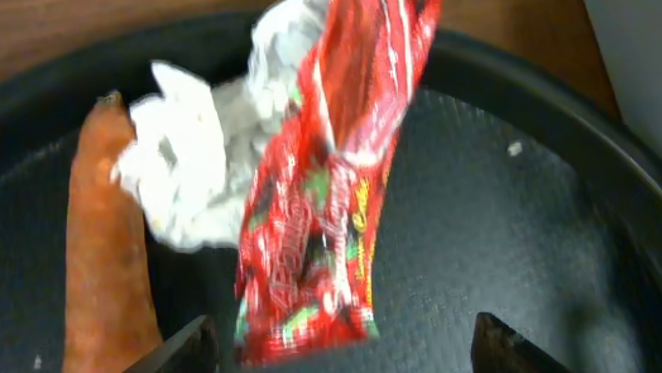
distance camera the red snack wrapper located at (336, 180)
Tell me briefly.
Around 12.9 centimeters.

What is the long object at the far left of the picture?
An orange carrot-like object

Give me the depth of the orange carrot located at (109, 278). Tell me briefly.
Depth: 12.5 centimeters.

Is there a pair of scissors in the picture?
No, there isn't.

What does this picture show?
A shiny red wrapper, a crumpled white tissue-like item and an orange carrot-like object lie in a round black container on a brown surface, with dark gripper tips at the bottom edge.

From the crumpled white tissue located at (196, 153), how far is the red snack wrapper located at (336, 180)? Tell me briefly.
Looks like 4.6 centimeters.

